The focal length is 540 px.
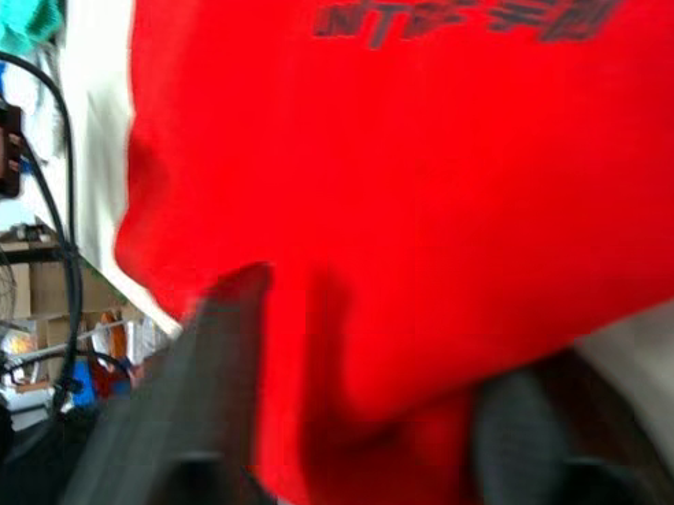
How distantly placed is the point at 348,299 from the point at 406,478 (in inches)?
1.10

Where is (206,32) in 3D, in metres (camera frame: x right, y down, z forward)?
(-0.037, -0.063, 0.150)

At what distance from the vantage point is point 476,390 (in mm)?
74

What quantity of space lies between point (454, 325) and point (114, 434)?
4.5 cm

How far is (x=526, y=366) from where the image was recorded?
0.232 ft

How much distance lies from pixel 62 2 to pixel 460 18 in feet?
1.274

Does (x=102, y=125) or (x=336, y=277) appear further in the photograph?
(x=102, y=125)

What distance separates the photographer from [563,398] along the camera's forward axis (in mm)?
68

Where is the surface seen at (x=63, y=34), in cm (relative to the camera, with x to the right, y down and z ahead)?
(-19.6, -15.6, 37.3)

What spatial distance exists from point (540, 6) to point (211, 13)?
10.8 cm

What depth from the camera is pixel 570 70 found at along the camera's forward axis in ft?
0.206

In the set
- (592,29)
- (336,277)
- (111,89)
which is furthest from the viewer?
(111,89)

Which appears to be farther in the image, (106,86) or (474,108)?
(106,86)

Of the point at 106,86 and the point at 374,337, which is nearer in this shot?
the point at 374,337

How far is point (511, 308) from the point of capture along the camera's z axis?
70 millimetres

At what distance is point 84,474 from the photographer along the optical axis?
6.3 centimetres

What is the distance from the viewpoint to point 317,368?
92 millimetres

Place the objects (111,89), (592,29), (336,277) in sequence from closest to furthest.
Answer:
(592,29)
(336,277)
(111,89)

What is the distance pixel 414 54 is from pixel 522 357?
0.047m

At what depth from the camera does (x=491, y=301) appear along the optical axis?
7.1 centimetres

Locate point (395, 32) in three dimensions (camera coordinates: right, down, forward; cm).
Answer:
(1.0, -3.6, 8.6)

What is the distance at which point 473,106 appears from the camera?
71mm

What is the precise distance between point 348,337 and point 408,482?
23 millimetres
